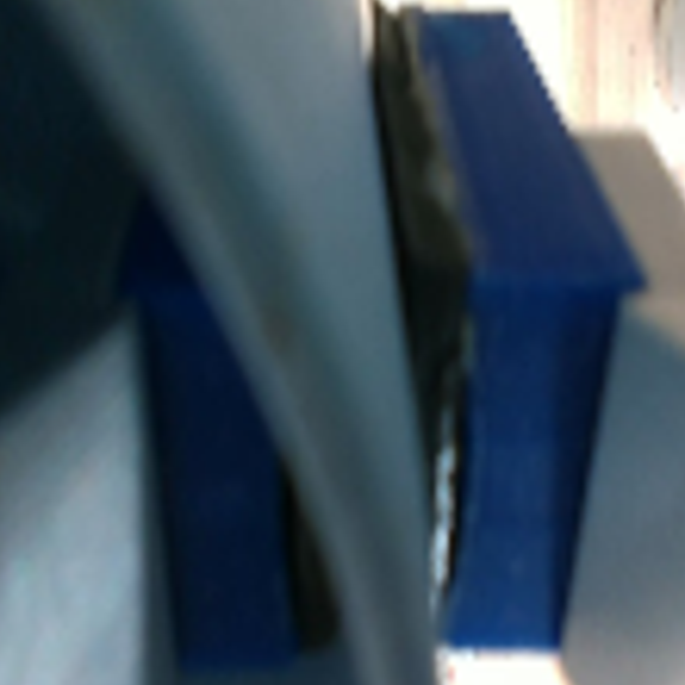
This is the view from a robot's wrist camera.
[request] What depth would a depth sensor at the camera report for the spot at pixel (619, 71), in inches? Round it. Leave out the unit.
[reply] 23
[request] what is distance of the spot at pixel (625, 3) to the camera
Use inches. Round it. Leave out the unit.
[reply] 22
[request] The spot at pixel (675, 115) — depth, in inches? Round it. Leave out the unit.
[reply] 23
